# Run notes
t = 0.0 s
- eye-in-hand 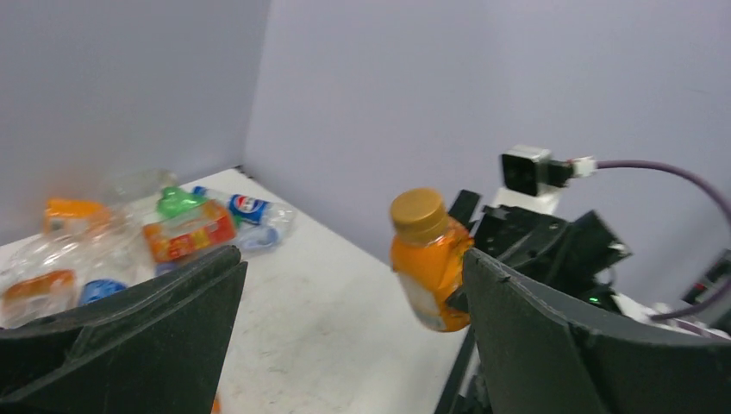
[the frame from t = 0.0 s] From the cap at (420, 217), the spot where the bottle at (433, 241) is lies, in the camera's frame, 1.1 centimeters to the right, 1.7 centimeters down and 1.2 centimeters forward.
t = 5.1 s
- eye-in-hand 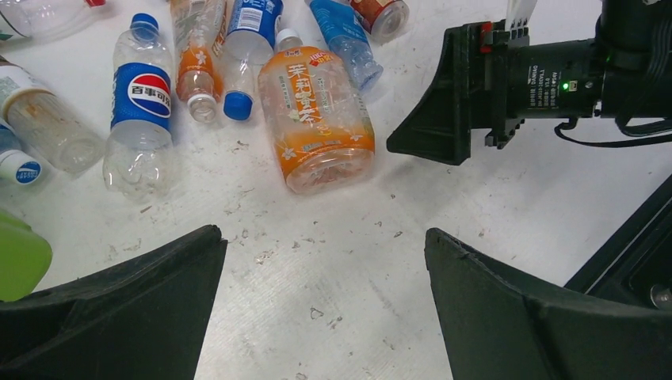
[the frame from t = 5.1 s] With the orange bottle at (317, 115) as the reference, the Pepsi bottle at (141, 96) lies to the left in the picture.
